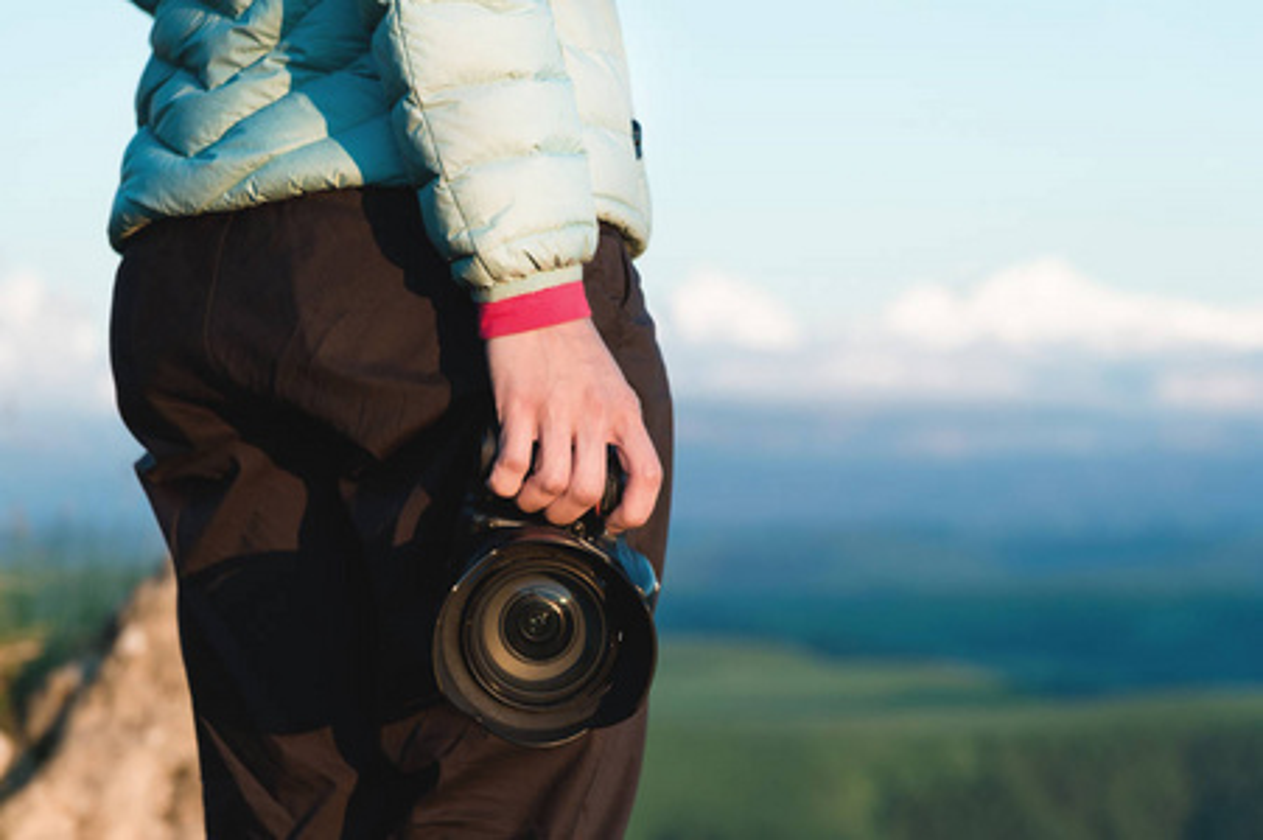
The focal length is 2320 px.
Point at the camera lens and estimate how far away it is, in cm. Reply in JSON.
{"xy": [536, 637], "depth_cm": 124.8}
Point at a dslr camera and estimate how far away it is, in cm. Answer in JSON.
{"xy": [544, 620], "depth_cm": 124.3}
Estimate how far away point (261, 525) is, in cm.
131.1
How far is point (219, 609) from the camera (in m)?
1.334
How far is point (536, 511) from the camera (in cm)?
121.6
